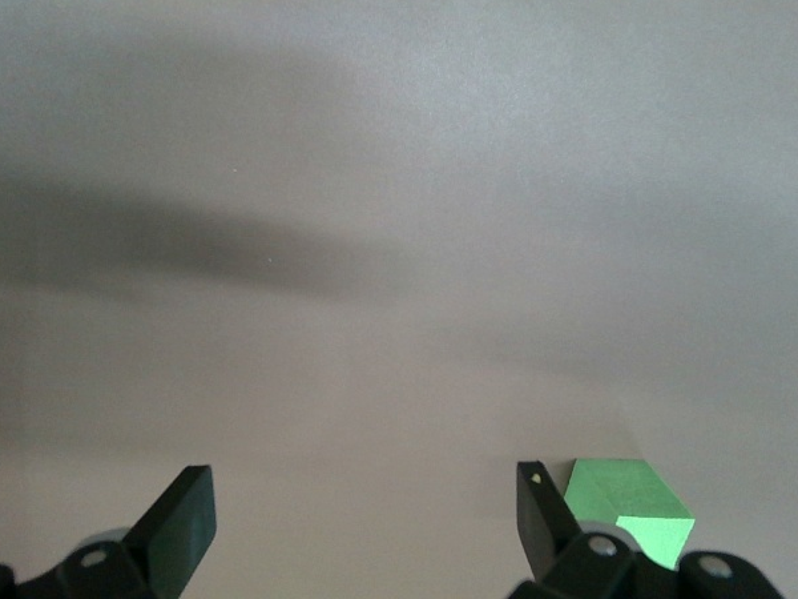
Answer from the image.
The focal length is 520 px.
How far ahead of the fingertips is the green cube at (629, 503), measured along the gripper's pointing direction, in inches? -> About 7.0in.
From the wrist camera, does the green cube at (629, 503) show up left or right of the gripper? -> Right.
